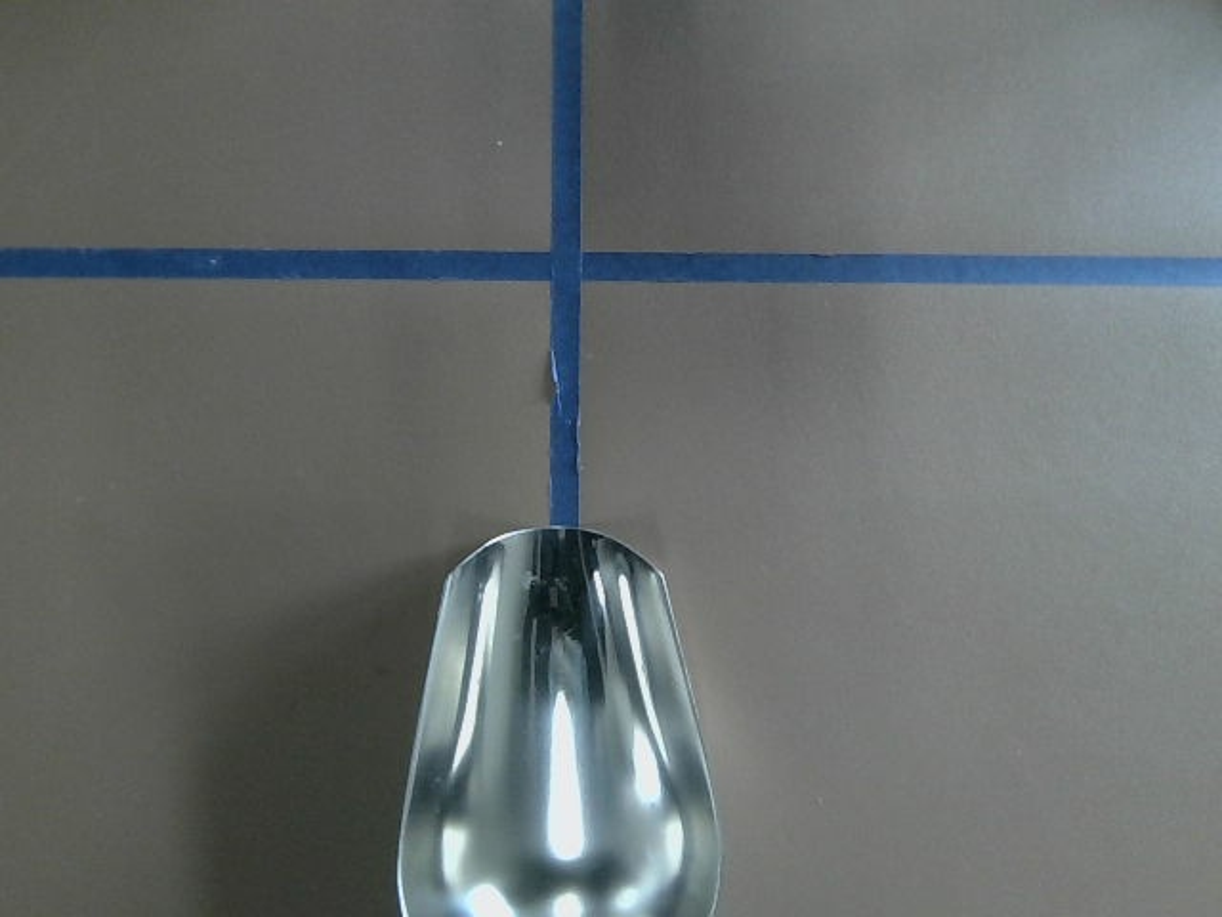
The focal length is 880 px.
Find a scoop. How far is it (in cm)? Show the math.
Location: (562, 793)
Opposite edges: (419, 722), (695, 722)
Span in the image = 695 - 419 = 276 px
Physical span ≈ 8.9 cm
Depth = focal length · physical span / span in the image = 880 · 8.9 / 276 = 28.4 cm
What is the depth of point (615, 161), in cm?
30.1
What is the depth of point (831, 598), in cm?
30.7
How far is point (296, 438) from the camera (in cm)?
29.9
